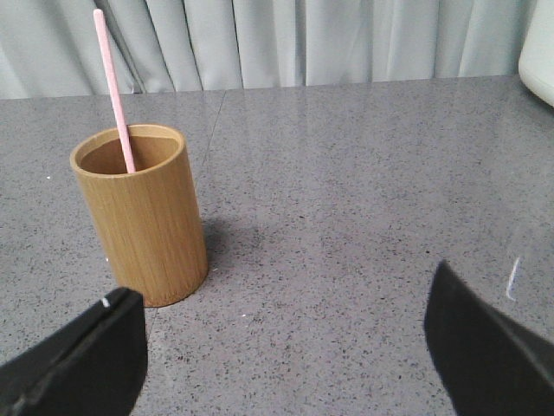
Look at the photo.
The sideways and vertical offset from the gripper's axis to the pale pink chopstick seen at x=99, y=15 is 5 inches left and 3 inches up.
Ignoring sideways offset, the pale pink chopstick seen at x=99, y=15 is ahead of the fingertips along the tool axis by 10 inches.
